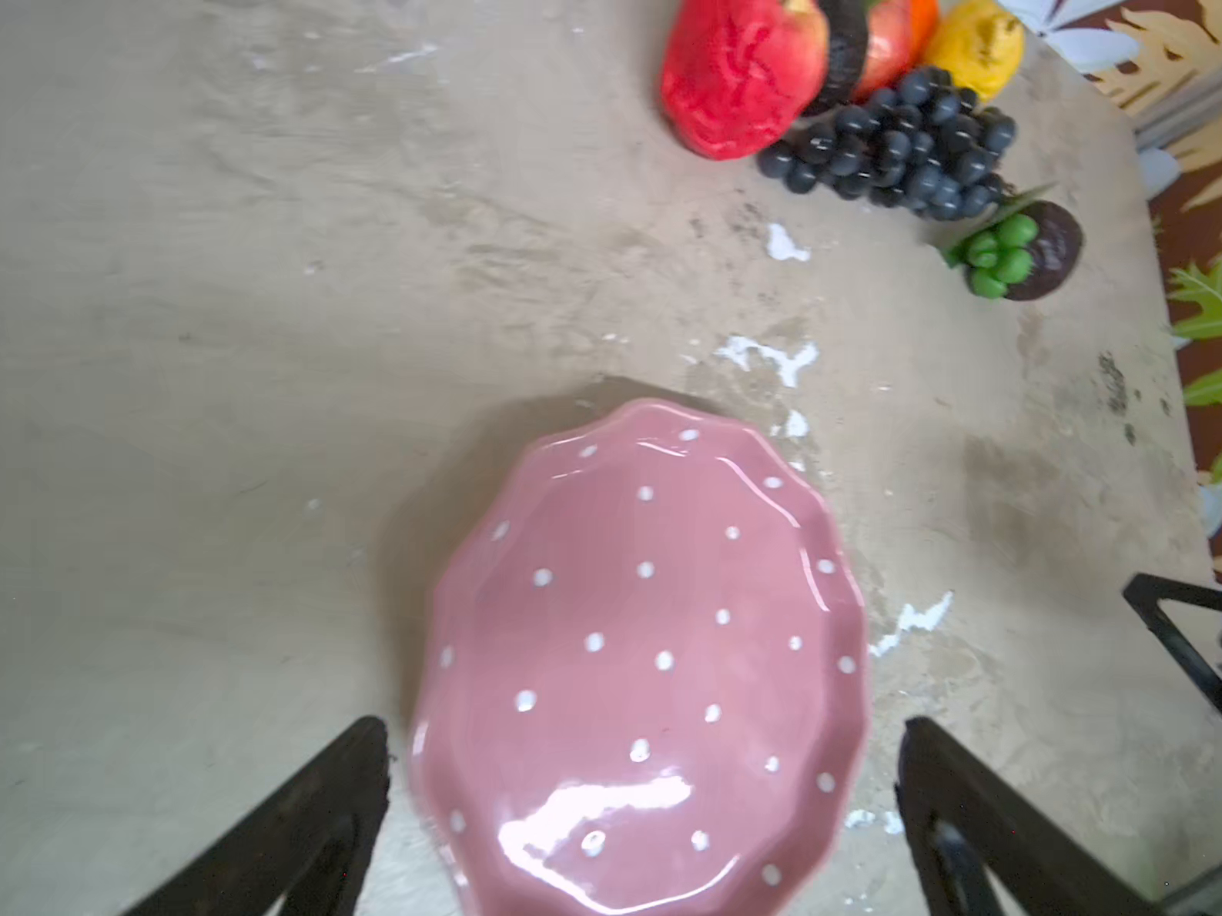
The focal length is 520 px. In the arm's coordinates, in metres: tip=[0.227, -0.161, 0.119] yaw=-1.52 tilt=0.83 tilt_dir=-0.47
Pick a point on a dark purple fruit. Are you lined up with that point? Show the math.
Dark purple fruit: at (818, 142)
Spot straight below the gripper: (499, 668)
Offset right in the picture ~ 0.144 m
Offset up in the picture ~ 0.241 m
Picture right, in the arm's axes = (cos(yaw), sin(yaw)) = (cos(-1.52), sin(-1.52)) = (0.051, -0.999)
Picture up, in the arm's axes = (-sin(yaw), cos(yaw)) = (0.999, 0.051)
Move = offset right * picture right + offset up * picture up = 0.144 * (0.051, -0.999) + 0.241 * (0.999, 0.051) = (0.248, -0.132) m
Target = tip + move = (0.227, -0.161) + (0.248, -0.132) = (0.475, -0.293) m
Length of the move = sqrt(0.248**2 + (-0.132)**2) = 0.281 m
Lined up (within 0.02 m)? 0.281 >= 0.02, so no
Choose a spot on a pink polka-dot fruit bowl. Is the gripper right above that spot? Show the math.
Pink polka-dot fruit bowl: at (639, 723)
Spot straight below the gripper: (499, 668)
Offset right in the picture ~ 0.058 m
Offset up in the picture ~ -0.024 m
Picture right, in the arm's axes = (cos(yaw), sin(yaw)) = (cos(-1.52), sin(-1.52)) = (0.051, -0.999)
Picture up, in the arm's axes = (-sin(yaw), cos(yaw)) = (0.999, 0.051)
Move = offset right * picture right + offset up * picture up = 0.058 * (0.051, -0.999) + (-0.024) * (0.999, 0.051) = (-0.021, -0.059) m
Target = tip + move = (0.227, -0.161) + (-0.021, -0.059) = (0.206, -0.220) m
Length of the move = sqrt((-0.021)**2 + (-0.059)**2) = 0.063 m
Lined up (within 0.02 m)? 0.063 >= 0.02, so no
